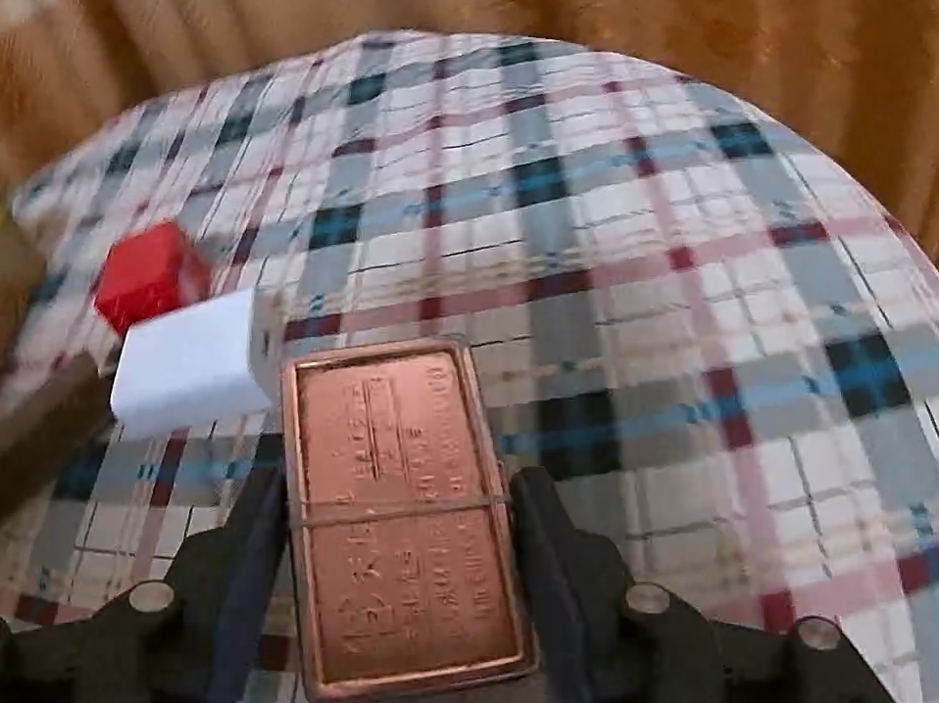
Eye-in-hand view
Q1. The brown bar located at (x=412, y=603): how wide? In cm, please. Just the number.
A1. 4.0

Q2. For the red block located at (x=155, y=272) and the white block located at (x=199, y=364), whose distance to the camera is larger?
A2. red block

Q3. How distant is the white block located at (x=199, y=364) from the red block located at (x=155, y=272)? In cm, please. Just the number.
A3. 4.8

